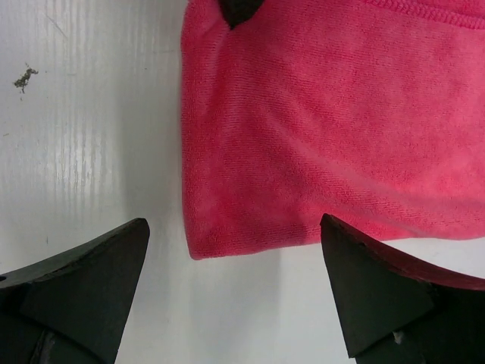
Q1. How much do the fingers need to go left or right to get in line with the small dark crumb at column 25, row 76 (centimeters)? No need to be exact. Use signs: + is right.
A1. -10

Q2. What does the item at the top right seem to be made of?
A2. It seems to be made of soft, fuzzy fabric, like towelling or fleece.

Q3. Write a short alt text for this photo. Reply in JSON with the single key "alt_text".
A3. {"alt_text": "A pinkish-red cloth on a pale surface, seen from above between two dark gripper fingers."}

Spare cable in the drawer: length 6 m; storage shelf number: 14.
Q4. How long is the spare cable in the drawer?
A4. The spare cable in the drawer is 6 m long.

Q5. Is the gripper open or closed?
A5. It's open.

Q6. With 2cm more along my pointing direction, would I still be short of the small dark crumb at column 25, row 76? Answer yes or no.
A6. Yes

